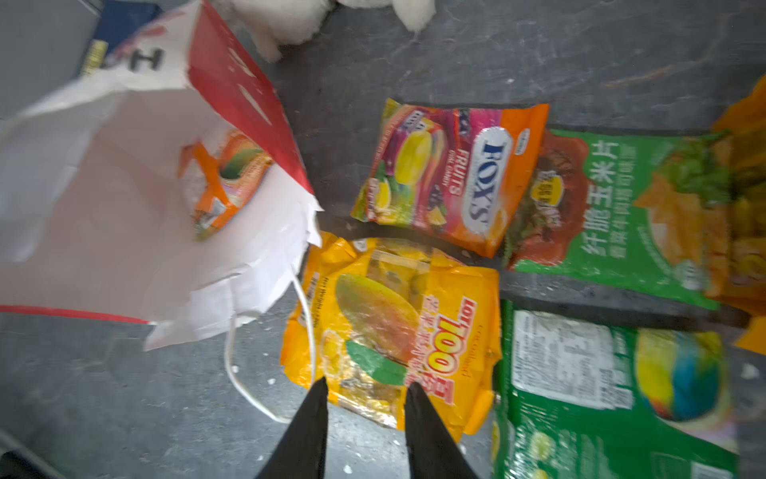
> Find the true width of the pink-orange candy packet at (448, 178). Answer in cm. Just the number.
14.4
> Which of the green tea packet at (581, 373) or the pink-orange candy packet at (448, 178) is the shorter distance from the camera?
green tea packet
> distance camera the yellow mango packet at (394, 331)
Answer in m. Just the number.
0.209
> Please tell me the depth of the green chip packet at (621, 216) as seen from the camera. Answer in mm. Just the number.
207
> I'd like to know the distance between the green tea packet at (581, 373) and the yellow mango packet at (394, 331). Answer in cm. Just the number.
13.9
